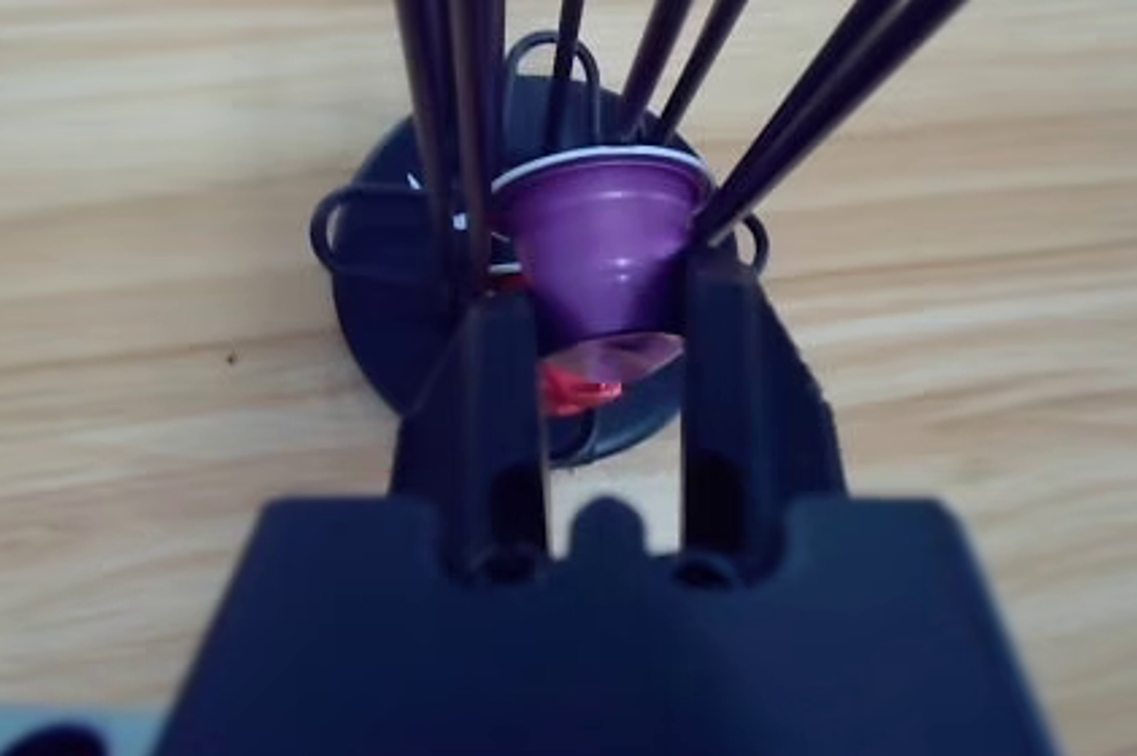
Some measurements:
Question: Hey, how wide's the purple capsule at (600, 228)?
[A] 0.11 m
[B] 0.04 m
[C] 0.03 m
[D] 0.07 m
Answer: C

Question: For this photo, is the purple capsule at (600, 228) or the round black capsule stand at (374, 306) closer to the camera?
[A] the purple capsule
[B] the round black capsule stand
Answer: A

